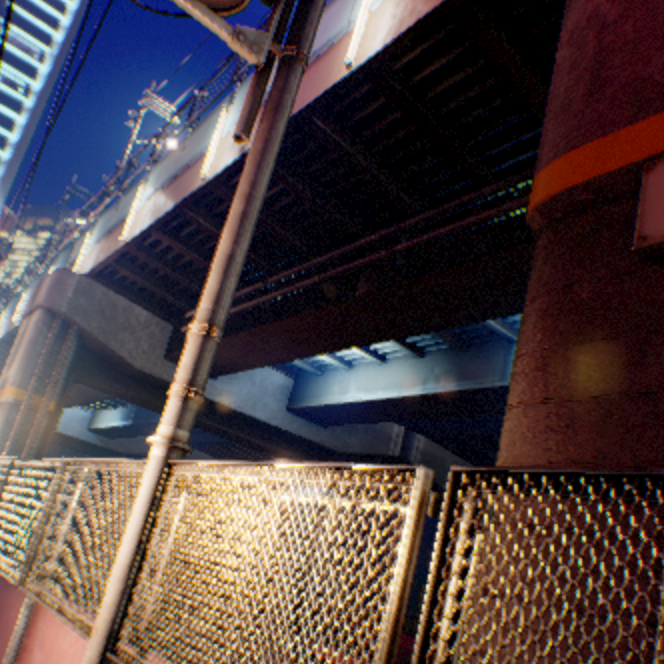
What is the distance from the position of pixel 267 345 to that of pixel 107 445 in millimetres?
32088

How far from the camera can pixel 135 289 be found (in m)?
21.9

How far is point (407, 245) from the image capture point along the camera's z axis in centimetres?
1291

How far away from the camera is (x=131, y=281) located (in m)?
21.3

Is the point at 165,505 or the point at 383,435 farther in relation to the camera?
the point at 383,435

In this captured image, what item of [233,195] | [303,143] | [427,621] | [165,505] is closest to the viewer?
[427,621]

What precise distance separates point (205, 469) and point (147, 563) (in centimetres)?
72

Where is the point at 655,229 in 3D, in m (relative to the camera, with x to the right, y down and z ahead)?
(1.83, -0.56, 3.80)

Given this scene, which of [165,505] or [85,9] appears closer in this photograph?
[165,505]

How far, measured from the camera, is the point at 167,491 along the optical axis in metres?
3.83

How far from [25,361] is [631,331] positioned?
65.7ft

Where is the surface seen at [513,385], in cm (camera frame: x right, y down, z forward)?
(123, 39, 441)

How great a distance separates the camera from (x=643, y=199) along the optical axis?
3965 millimetres

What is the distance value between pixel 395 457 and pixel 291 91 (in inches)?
1005

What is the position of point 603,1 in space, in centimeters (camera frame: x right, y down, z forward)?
(204, -247, 524)

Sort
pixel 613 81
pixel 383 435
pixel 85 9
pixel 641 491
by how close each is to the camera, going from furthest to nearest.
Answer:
pixel 85 9 → pixel 383 435 → pixel 613 81 → pixel 641 491

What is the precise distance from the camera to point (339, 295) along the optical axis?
14.9 m

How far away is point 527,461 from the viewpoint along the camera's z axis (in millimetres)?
3975

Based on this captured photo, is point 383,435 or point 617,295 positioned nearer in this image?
point 617,295

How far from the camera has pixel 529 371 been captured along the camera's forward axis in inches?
169

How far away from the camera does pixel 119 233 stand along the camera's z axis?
19.6m

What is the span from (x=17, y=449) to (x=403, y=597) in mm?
20382

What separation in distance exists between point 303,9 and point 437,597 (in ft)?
15.3
